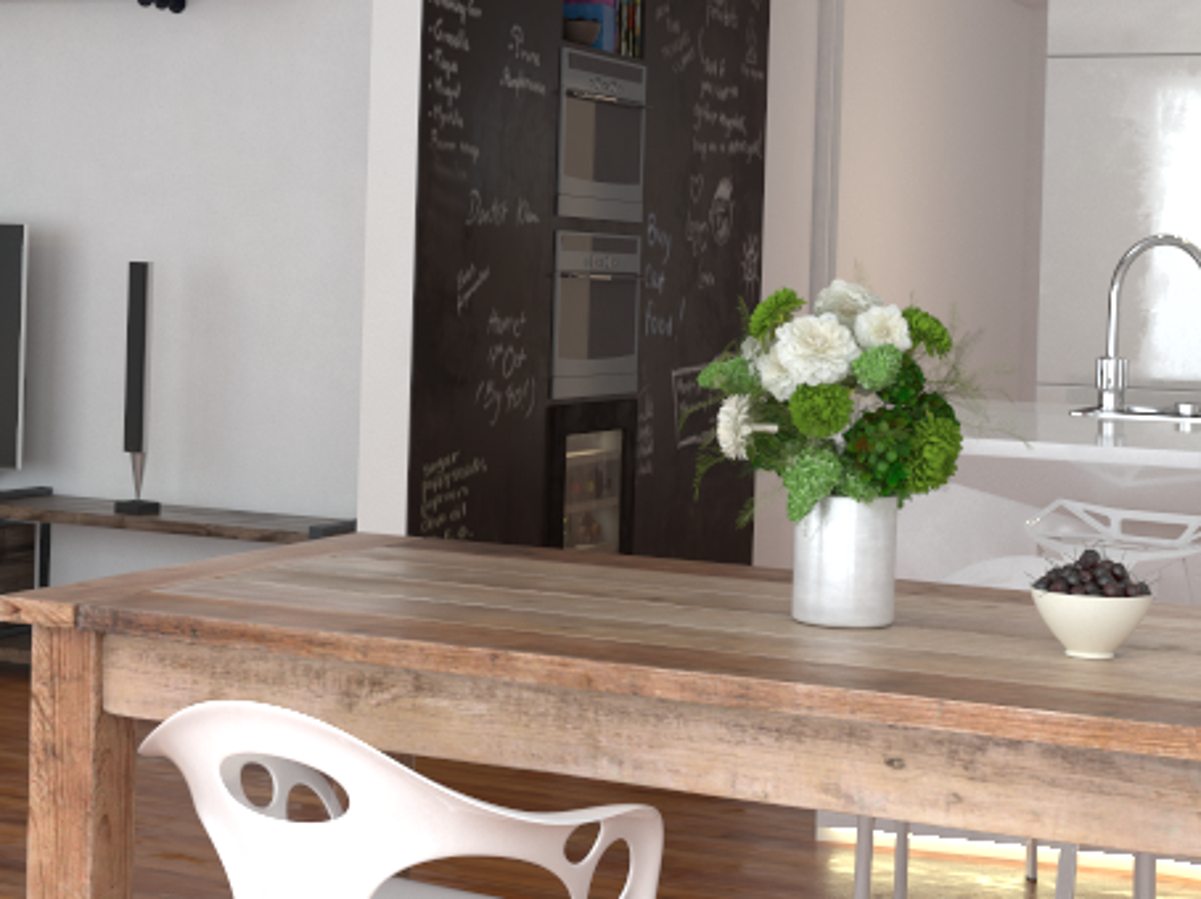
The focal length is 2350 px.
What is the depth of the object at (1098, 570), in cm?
282.8
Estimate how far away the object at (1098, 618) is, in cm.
282.8
